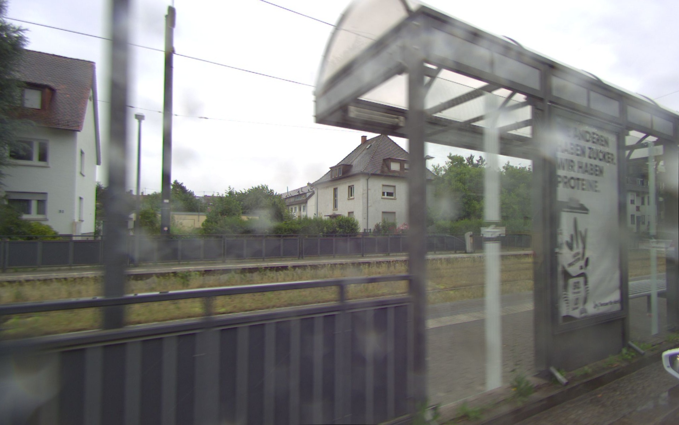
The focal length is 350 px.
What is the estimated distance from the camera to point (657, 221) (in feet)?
14.7

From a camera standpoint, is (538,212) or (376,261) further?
(376,261)

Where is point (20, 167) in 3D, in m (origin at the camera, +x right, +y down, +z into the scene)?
(-16.77, -2.36, 18.17)

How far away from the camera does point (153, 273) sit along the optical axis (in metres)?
8.91

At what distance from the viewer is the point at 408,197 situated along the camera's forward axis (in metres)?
40.1

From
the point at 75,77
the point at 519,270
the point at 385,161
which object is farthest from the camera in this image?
the point at 385,161

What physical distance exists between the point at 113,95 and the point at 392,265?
11707 millimetres

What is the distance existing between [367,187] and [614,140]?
111ft

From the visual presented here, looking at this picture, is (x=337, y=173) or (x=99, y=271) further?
(x=337, y=173)

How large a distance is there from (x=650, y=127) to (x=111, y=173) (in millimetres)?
5226

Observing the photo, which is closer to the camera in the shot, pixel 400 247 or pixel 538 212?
pixel 538 212

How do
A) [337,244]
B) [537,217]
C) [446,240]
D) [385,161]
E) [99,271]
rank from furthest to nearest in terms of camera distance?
[385,161] → [446,240] → [337,244] → [99,271] → [537,217]

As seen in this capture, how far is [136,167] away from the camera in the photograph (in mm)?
10784

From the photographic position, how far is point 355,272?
10832mm

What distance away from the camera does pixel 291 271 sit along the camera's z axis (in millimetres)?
10802

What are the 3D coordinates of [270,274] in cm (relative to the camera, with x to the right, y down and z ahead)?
(-210, 167, 1018)

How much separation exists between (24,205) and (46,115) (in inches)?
187

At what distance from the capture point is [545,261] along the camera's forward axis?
2.89 meters

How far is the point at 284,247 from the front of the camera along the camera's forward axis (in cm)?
1336

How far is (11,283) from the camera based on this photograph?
24.7 ft

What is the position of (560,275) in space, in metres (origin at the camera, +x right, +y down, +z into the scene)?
(1.87, 0.49, 2.97)

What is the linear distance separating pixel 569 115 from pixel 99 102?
3.56 meters

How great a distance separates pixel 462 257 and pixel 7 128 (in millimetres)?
20463
